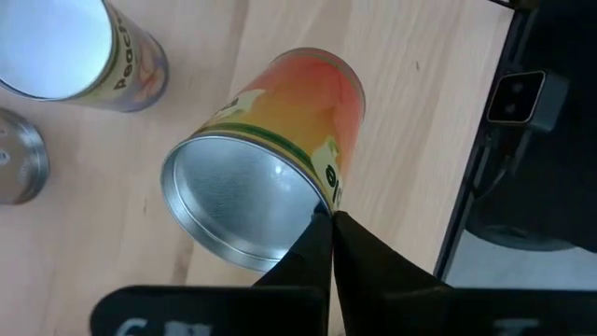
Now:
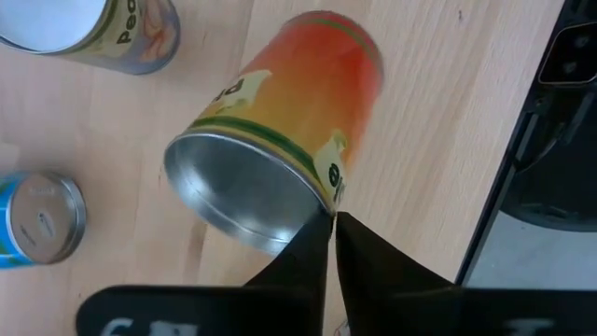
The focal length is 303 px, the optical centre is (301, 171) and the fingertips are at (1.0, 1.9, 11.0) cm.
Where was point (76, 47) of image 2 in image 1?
[81, 94]
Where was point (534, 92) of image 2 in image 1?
[484, 128]
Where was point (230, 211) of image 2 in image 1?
[221, 231]
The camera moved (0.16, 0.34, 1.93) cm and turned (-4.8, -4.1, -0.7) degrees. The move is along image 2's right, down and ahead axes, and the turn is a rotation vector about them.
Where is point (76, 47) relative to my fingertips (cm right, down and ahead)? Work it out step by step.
Same point in image 1: (81, 94)
Lens distortion: small
Without the rotation = (81, 94) rotated by (4.8, 4.1, 0.7) degrees = (109, 68)
Disparity in x = 109 - 76 = 33 px
Pixels from centre = 109 - 301 = -192 px
Depth = (focal length * move right - pixels from centre * move ahead) / disparity = (303 * 0.16 - (-192) * 1.93) / 33 = (48.48 - (-370.56)) / 33 = 419.04 / 33 = 12.7 cm
Right of the camera = (x - centre x) * depth / focal length = (76 - 301) * 12.7 / 303 = -9.4 cm
Down from the camera = (y - centre y) * depth / focal length = (47 - 171) * 12.7 / 303 = -5.2 cm
Offset = (right, down, depth) - fingertips = (-9.4, -5.2, 12.7) - (1.0, 1.9, 11.0) = (-10.4, -7.1, 1.7) cm
Is that point where the fingertips would close? no
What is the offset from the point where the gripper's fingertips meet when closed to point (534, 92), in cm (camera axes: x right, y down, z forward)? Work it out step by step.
Same point in image 1: (484, 128)
Lens distortion: small
Without the rotation = (484, 128) rotated by (4.8, 4.1, 0.7) degrees = (519, 102)
Disparity in x = 519 - 534 = -15 px
Pixels from centre = 519 - 301 = 218 px
Depth = (focal length * move right - pixels from centre * move ahead) / disparity = (303 * 0.16 - 218 * 1.93) / (-15) = (48.48 - 420.74) / (-15) = -372.26 / (-15) = 24.8 cm
Right of the camera: about 19.3 cm
Down from the camera: about -6.5 cm
Offset = (right, down, depth) - fingertips = (19.3, -6.5, 24.8) - (1.0, 1.9, 11.0) = (18.3, -8.4, 13.8) cm
Is that point where the fingertips would close? no
